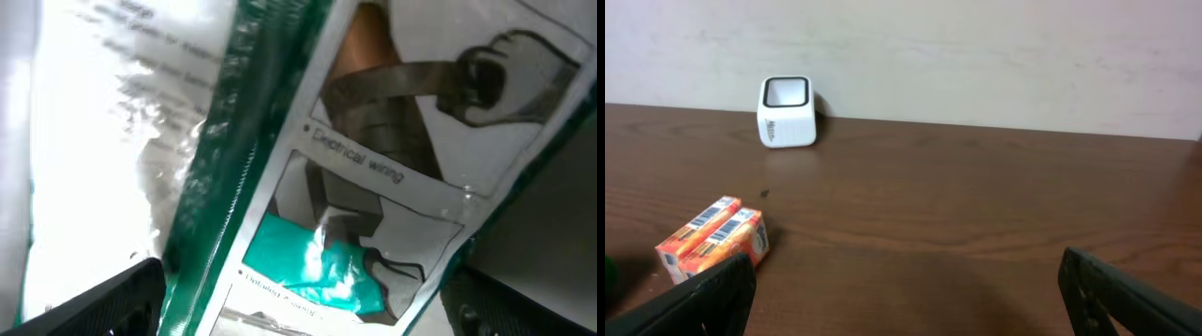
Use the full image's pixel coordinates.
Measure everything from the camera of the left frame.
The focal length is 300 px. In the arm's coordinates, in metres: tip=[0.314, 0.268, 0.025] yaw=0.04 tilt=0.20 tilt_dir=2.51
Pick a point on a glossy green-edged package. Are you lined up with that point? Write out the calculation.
Glossy green-edged package: pixel (374, 186)
Going straight down, the gripper lands at: (297, 275)
Gap right in the picture ≈ 0.021 m
Gap up in the picture ≈ 0.033 m
Picture right, in the arm's axes = (cos(yaw), sin(yaw)) = (cos(0.04), sin(0.04)) = (0.999, 0.040)
Picture up, in the arm's axes = (-sin(yaw), cos(yaw)) = (-0.040, 0.999)
Move = gap right * picture right + gap up * picture up = 0.021 * (0.999, 0.040) + 0.033 * (-0.040, 0.999) = (0.020, 0.034) m
Goal = tip + move = (0.314, 0.268) + (0.020, 0.034) = (0.334, 0.302) m
Distance to move = sqrt(0.020^2 + 0.034^2) = 0.039 m
Lined up (within 0.02 m)? 0.039 >= 0.02, so no
